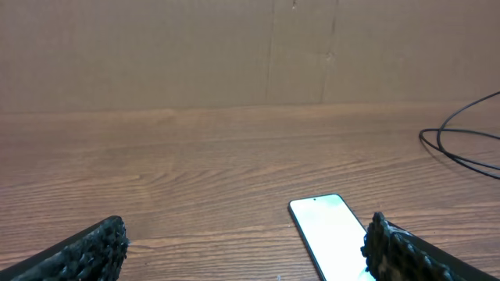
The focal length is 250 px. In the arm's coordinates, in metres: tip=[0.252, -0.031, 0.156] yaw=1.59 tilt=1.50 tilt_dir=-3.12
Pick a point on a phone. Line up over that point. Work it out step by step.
Phone: at (332, 231)
Spot straight below the gripper: below the picture
Error right in the picture: about 0.103 m
Error up in the picture: about 0.137 m
Picture right, in the arm's axes = (cos(yaw), sin(yaw)) = (cos(1.59), sin(1.59)) = (-0.019, 1.000)
Picture up, in the arm's axes = (-sin(yaw), cos(yaw)) = (-1.000, -0.019)
Move = error right * picture right + error up * picture up = 0.103 * (-0.019, 1.000) + 0.137 * (-1.000, -0.019) = (-0.139, 0.100) m
Goal = tip + move = (0.252, -0.031) + (-0.139, 0.100) = (0.113, 0.069) m
Distance to move = sqrt((-0.139)^2 + 0.100^2) = 0.171 m
Lined up before moving (within 0.02 m)? 0.171 >= 0.02, so no
